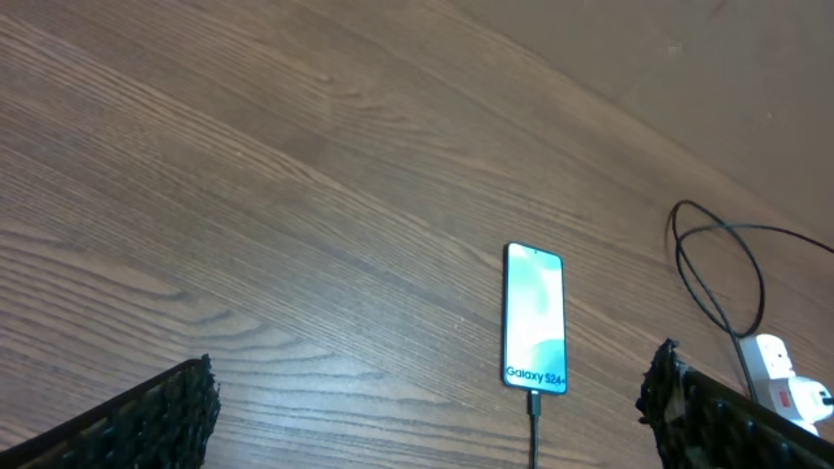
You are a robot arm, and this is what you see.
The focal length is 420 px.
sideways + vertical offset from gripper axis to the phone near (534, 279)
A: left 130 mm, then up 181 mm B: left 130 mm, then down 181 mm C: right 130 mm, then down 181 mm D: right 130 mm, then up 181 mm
C: right 130 mm, then down 181 mm

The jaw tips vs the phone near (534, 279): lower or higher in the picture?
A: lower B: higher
A: lower

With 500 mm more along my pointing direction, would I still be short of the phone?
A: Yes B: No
B: No

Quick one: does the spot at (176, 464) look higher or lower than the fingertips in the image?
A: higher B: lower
B: lower

